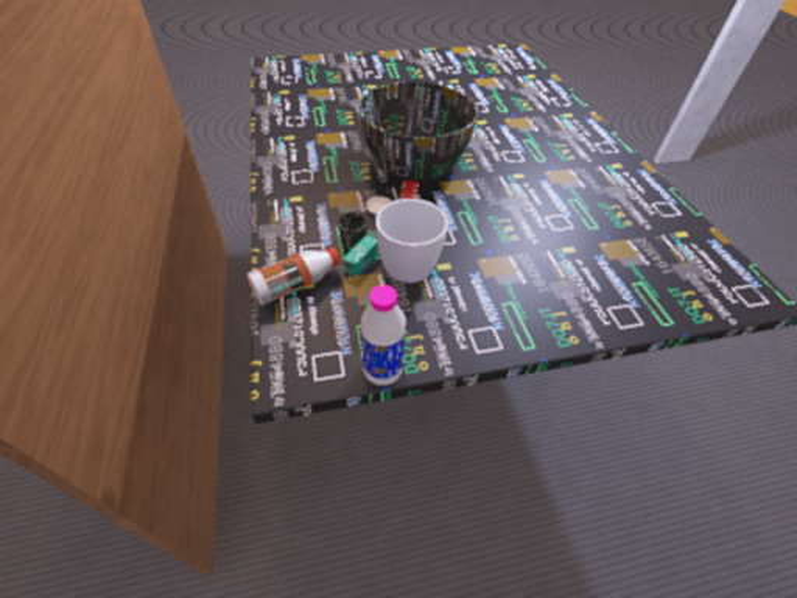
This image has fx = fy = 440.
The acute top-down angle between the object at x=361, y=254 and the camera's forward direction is 30°.
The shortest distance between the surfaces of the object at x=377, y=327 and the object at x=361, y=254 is 16 centimetres.
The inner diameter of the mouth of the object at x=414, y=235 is 10 centimetres.
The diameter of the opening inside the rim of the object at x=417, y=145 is 23 centimetres.
